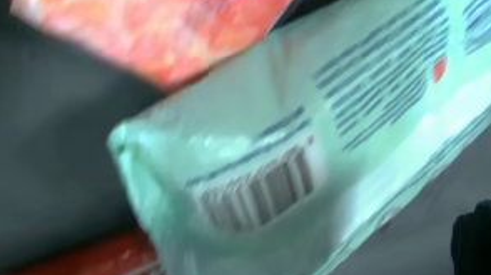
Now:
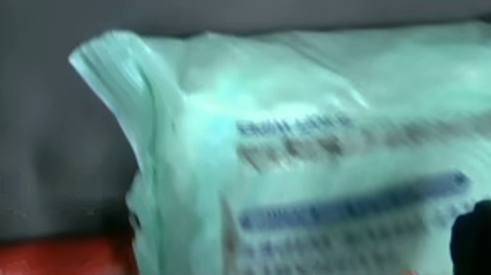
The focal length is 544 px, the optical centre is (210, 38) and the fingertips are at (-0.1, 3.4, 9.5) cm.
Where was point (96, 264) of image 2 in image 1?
[127, 257]
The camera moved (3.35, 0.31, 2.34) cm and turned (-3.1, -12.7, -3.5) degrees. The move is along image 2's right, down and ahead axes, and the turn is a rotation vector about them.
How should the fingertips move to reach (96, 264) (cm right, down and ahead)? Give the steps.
Same point in image 1: (127, 257)
Lens distortion: small
Without the rotation = (127, 257) rotated by (3.1, 12.7, 3.5) degrees = (237, 220)
Shift in x = 237 − 96 = 141 px
Pixels from centre = 237 − 210 = 27 px
Depth = (focal length × move right − pixels from centre × move ahead) ÷ shift = (544 × 3.35 − 27 × 2.34) ÷ 141 = (1822.4 − 63.18) ÷ 141 = 1759.22 ÷ 141 = 12.5 cm
Right of the camera = (x − centre x) × depth ÷ focal length = (96 − 210) × 12.5 ÷ 544 = -2.6 cm
Down from the camera = (y − centre y) × depth ÷ focal length = (264 − 38) × 12.5 ÷ 544 = 5.2 cm
Offset = (right, down, depth) − fingertips = (-2.6, 5.2, 12.5) − (-0.1, 3.4, 9.5) = (-2.5, 1.8, 3.0) cm
If I closed now, would that point be between the fingertips? no
